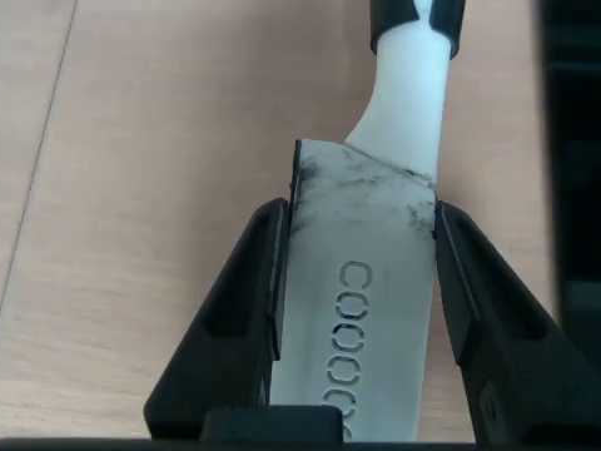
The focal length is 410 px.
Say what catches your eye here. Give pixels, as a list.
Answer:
- knife (363,251)

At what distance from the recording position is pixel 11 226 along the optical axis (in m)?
0.178

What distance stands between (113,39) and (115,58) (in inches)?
0.43

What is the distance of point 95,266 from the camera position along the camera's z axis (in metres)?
0.170

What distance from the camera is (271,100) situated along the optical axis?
0.184 m

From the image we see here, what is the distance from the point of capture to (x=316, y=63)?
0.188 metres

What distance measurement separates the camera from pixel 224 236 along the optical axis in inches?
6.65

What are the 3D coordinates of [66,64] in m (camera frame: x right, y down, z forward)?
(-0.109, -0.075, 0.198)

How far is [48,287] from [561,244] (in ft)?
0.676

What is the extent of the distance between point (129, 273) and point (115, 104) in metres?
0.079

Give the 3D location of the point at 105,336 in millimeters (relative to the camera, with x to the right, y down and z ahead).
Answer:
(-74, 43, 162)

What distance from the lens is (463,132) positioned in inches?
6.79

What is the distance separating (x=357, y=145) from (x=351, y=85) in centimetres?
6.5

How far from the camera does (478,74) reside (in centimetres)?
17.9

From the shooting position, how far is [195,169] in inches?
7.01
